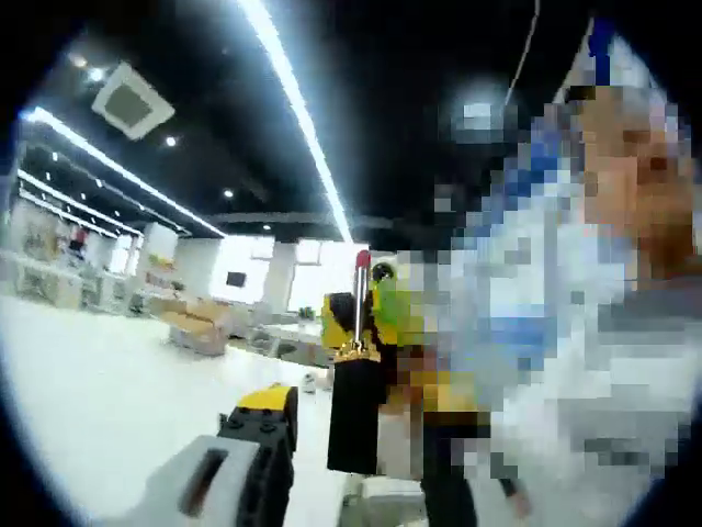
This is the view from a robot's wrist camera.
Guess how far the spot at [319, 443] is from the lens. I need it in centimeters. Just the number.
31.3
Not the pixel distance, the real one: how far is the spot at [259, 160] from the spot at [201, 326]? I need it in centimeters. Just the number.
290.3
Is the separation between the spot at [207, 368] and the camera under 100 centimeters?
yes
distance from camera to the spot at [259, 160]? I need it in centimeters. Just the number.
277.0
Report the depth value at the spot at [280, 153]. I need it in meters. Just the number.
2.647
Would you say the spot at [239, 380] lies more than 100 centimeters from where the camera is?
no
